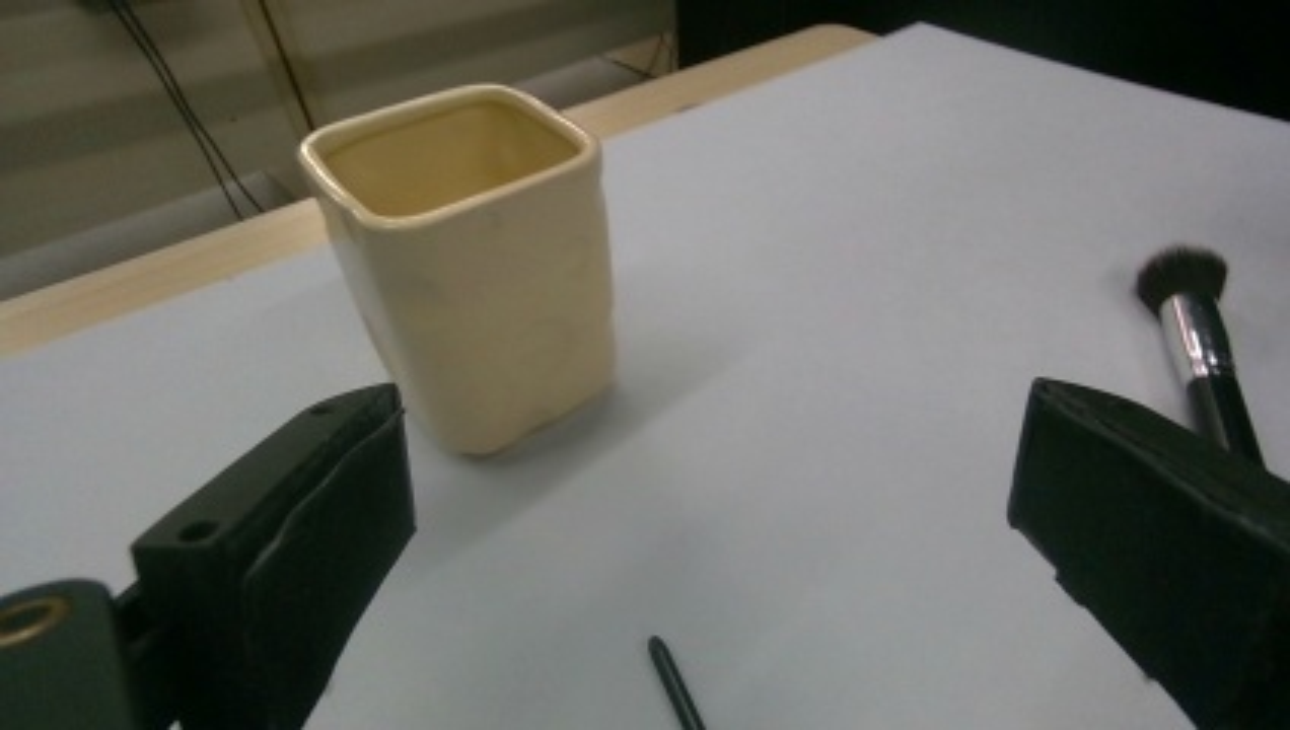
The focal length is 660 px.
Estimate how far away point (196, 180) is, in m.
1.23
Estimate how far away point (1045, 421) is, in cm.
8.5
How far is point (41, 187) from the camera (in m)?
1.08
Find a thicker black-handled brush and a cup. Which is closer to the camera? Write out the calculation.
Thicker black-handled brush: at (1185, 275), depth ≈ 29.5 cm
Cup: at (454, 177), depth ≈ 25.8 cm
Depths: 25.8 < 29.5
Closer to the camera: cup
